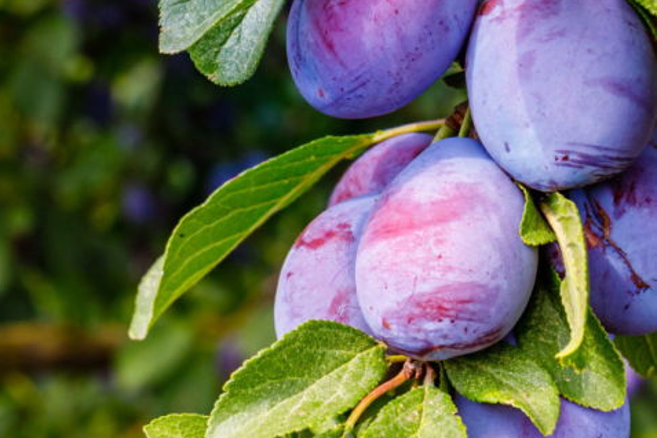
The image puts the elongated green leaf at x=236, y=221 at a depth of 27.0 cm.
